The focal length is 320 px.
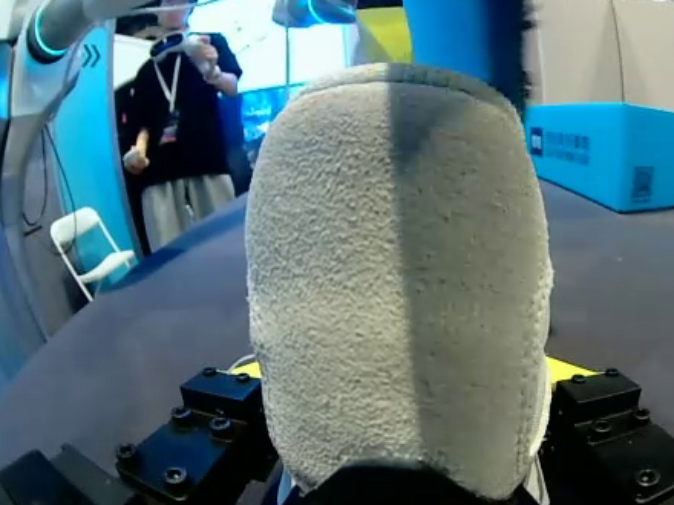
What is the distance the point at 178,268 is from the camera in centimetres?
35.3

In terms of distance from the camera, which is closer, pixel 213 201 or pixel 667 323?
pixel 667 323

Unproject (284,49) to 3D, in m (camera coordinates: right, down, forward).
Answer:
(-0.364, -1.131, 1.568)

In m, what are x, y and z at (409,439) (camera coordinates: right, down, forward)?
(0.012, 0.035, 0.051)

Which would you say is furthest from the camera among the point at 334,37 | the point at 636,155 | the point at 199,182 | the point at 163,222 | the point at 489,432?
the point at 334,37

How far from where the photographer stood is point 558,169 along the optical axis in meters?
0.425

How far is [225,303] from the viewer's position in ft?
0.845

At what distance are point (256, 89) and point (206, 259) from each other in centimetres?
160.0

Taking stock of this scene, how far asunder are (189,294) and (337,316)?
269 millimetres

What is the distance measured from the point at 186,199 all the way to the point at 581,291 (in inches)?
51.47

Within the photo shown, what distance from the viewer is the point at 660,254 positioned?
17.7 centimetres

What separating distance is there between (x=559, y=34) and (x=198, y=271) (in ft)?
6.746

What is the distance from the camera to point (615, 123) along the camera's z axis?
256mm

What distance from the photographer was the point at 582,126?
13.00 inches

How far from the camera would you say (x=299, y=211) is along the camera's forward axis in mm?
60

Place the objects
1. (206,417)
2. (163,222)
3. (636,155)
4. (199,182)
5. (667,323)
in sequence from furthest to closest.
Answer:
(199,182)
(163,222)
(636,155)
(667,323)
(206,417)

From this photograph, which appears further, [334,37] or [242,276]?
[334,37]

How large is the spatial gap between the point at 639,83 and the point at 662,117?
2.036 metres

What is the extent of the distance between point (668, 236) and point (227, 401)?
39.3 cm

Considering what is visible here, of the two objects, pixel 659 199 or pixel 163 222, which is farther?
pixel 163 222

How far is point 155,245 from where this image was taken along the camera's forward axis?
1077 mm

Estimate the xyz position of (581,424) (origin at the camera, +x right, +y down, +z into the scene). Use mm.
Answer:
(56, 44, 53)

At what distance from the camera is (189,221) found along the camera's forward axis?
3.928 ft
